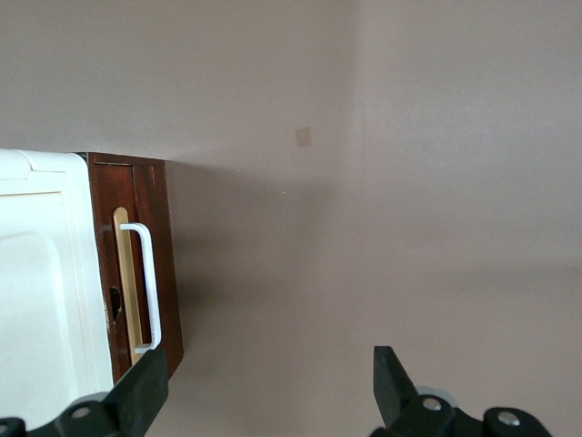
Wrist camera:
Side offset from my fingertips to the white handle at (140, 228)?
Roughly 6.9 in left for the white handle at (140, 228).
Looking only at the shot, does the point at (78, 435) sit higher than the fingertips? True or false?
False.
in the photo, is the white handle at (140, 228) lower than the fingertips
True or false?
False.
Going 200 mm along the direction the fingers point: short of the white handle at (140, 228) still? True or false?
True.
